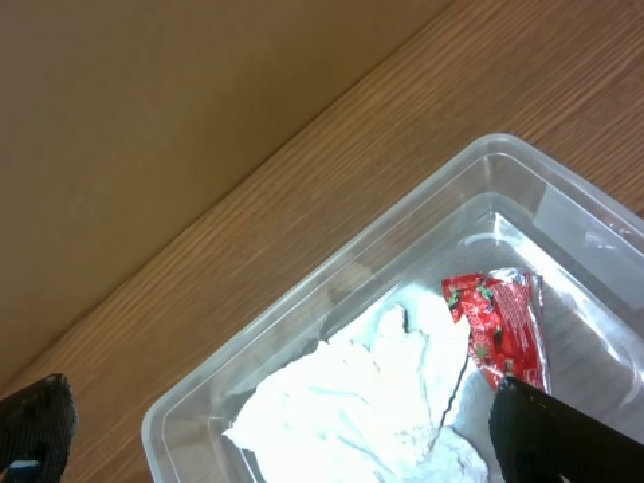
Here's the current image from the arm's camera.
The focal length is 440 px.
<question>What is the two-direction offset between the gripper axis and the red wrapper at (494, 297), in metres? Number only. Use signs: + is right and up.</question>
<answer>(0.152, -0.096)</answer>
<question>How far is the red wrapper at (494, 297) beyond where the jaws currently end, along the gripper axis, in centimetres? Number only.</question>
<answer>19.5</answer>
